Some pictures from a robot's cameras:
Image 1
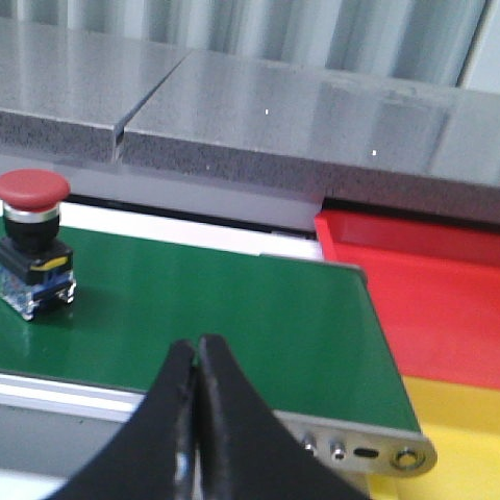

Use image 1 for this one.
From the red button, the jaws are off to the right as seen in the photo.
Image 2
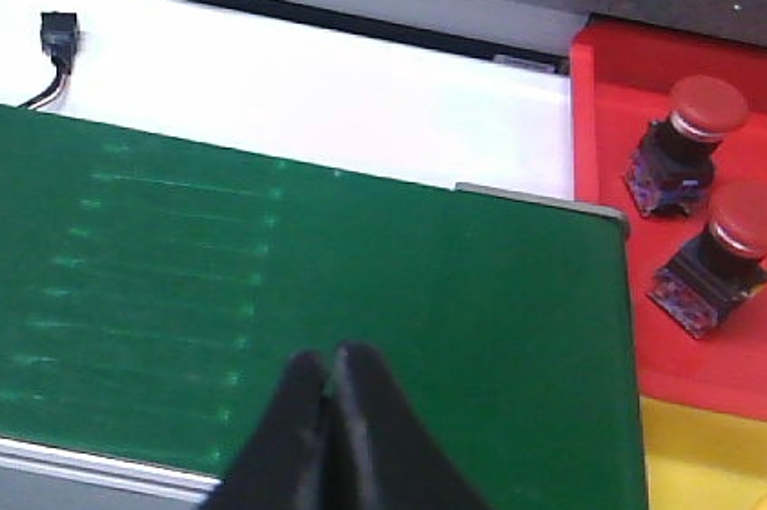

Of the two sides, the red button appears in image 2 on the right.
